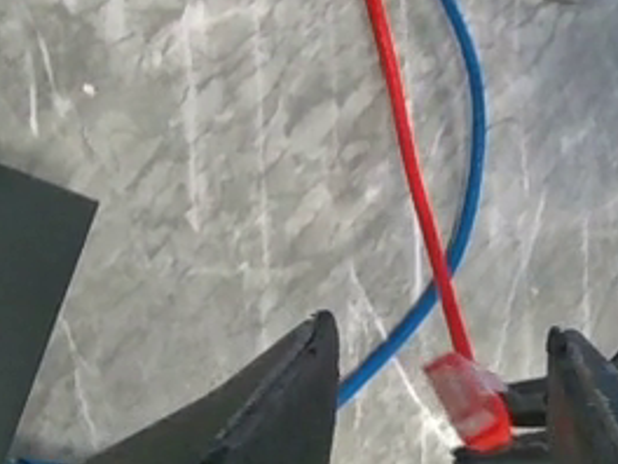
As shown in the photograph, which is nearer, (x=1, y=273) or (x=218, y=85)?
(x=1, y=273)

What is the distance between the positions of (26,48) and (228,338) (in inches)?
4.75

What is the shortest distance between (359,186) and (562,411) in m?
0.26

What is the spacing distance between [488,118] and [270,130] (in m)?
0.12

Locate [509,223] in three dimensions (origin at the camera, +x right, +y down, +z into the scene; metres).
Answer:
(0.097, -0.004, 0.438)

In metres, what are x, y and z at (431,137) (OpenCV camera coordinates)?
(0.055, -0.042, 0.401)

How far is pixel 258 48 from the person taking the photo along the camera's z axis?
13.55 inches

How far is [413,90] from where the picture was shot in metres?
0.39

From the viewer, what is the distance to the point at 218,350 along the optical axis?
1.130 feet

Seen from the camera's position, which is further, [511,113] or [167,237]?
[511,113]

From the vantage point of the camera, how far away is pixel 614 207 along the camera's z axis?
493 mm

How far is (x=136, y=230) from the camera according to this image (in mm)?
321

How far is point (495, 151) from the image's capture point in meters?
0.43

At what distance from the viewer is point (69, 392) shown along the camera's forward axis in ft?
1.02

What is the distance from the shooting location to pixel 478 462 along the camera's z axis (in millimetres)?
188

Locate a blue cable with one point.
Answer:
[476, 92]

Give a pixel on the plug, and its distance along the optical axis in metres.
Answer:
(474, 401), 0.166 metres

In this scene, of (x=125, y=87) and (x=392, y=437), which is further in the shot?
(x=392, y=437)

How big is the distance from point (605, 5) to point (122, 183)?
28.9cm
